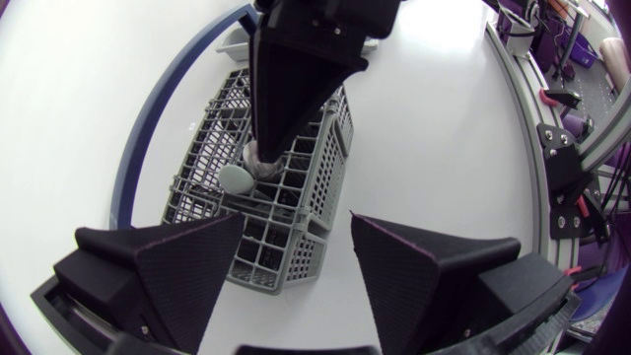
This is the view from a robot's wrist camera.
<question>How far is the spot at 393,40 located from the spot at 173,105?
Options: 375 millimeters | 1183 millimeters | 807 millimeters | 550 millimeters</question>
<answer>550 millimeters</answer>
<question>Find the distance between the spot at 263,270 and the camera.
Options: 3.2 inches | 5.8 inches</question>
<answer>5.8 inches</answer>
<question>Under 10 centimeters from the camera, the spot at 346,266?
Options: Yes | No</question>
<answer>No</answer>
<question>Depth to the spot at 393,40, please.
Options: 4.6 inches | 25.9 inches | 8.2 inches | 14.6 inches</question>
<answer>14.6 inches</answer>
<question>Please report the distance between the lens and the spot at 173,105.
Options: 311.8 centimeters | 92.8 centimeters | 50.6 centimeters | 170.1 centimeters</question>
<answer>50.6 centimeters</answer>
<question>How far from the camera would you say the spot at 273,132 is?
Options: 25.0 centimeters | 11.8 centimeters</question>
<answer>11.8 centimeters</answer>
